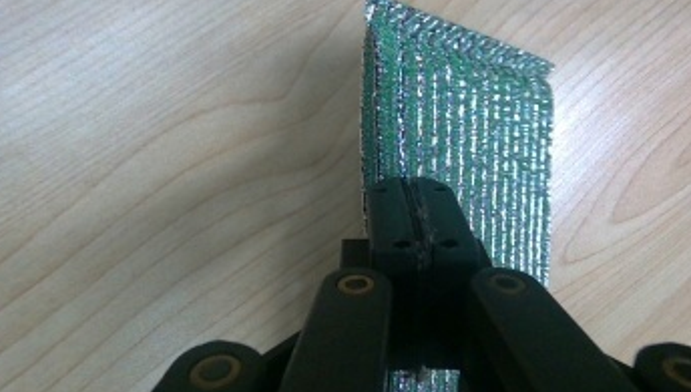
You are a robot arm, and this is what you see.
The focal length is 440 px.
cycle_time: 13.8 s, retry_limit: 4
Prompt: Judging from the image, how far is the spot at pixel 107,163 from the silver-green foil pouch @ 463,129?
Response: about 11.4 cm

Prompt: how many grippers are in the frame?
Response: one

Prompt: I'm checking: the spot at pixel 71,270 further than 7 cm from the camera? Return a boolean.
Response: true

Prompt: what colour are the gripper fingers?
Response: black

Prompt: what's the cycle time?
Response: The cycle time is 13.8 s.

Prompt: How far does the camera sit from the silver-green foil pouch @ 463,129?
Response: about 13.6 cm

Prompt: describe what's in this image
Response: A dark robot gripper with its jaws together is positioned over a shiny, ribbed green and silver item lying on a light wood-grain surface.

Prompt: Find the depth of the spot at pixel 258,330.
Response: about 15.5 cm

